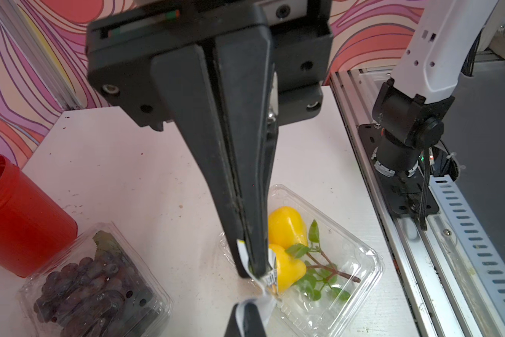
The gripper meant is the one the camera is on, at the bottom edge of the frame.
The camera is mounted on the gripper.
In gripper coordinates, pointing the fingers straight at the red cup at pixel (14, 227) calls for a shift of 12 in to the left and 5 in down.
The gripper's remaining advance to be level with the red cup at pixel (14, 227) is 8 in.
